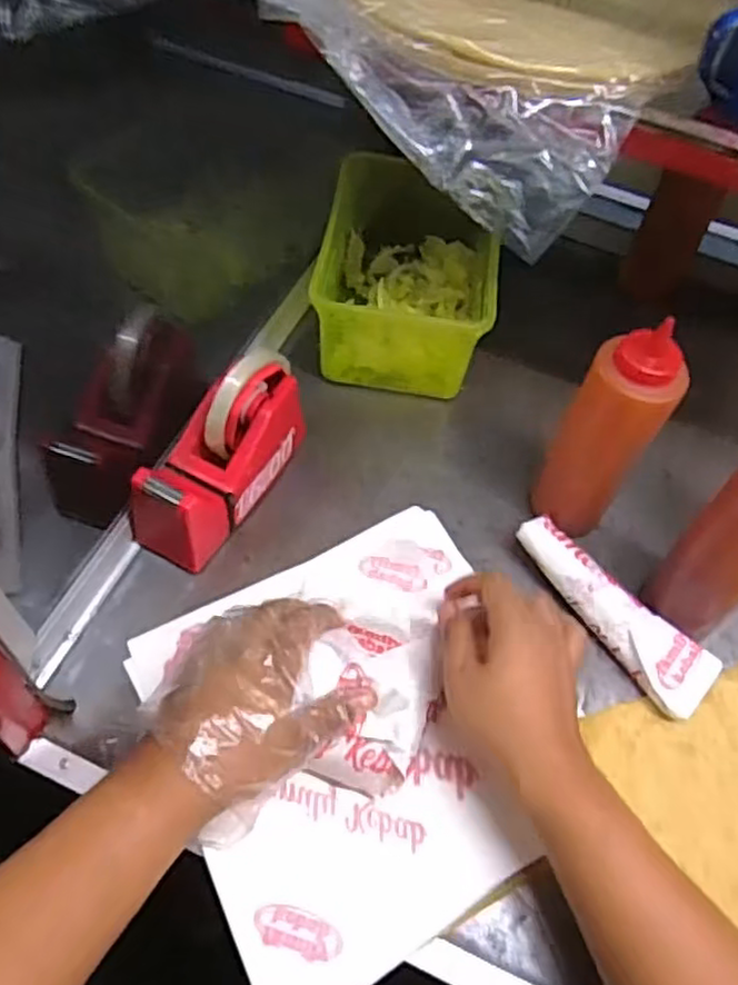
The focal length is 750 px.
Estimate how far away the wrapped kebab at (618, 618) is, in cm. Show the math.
Edges: (515, 535), (707, 693)
Actual size ≈ 18.6 cm
Size in the image = √((707 − 515)² + (693 − 535)²) = 249 px
Depth = focal length × actual size / size in the image = 750 × 18.6 / 249 = 56.0 cm
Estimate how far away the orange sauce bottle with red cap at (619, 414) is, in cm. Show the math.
Edges: (674, 320), (549, 518)
Actual size ≈ 16.9 cm
Size in the image = √((674 − 549)² + (518 − 320)²) = 234 px
Depth = focal length × actual size / size in the image = 750 × 16.9 / 234 = 54.2 cm
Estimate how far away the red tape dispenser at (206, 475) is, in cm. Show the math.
Edges: (290, 366), (138, 544)
Actual size ≈ 17.8 cm
Size in the image = √((290 − 138)² + (544 − 366)²) = 234 px
Depth = focal length × actual size / size in the image = 750 × 17.8 / 234 = 57.1 cm
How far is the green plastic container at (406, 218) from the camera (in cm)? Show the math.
Edges: (400, 158), (400, 394)
Actual size ≈ 21.4 cm
Size in the image = 394 − 158 = 236 px
Depth = focal length × actual size / size in the image = 750 × 21.4 / 236 = 68.0 cm
